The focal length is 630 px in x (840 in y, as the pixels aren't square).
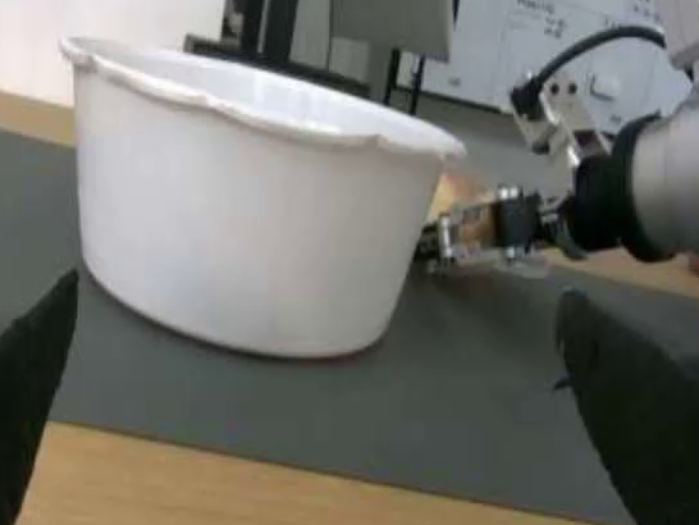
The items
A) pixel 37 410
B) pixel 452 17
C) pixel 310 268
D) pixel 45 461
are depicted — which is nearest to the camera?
pixel 37 410

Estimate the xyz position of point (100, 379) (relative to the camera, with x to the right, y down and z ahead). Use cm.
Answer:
(-10.9, 3.8, 25.7)

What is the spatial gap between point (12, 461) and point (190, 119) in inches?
7.17

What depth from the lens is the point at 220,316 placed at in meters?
0.29

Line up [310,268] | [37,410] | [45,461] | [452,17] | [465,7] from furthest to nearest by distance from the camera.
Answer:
[465,7] → [452,17] → [310,268] → [45,461] → [37,410]

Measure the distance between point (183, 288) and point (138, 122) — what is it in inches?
2.43

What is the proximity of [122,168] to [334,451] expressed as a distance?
0.14 m

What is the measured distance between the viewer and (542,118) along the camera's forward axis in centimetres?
44.6

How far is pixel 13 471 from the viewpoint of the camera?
9.6cm

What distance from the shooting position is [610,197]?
1.317ft

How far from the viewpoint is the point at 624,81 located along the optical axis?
308.1 centimetres

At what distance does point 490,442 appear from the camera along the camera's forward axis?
31.1 cm

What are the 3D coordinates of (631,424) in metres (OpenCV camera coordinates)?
(0.046, 0.020, 0.109)

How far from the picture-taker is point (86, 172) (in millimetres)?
306

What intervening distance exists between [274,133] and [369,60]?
9.053 feet

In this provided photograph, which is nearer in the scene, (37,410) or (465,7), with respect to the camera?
(37,410)

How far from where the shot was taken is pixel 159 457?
22.9 cm

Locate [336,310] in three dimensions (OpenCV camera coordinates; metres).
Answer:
(-0.008, 0.018, 0.315)

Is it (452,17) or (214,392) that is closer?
(214,392)

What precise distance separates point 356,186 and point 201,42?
39.6 cm

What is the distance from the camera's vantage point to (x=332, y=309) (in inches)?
12.32

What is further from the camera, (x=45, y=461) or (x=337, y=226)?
(x=337, y=226)

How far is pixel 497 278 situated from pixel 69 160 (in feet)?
1.25
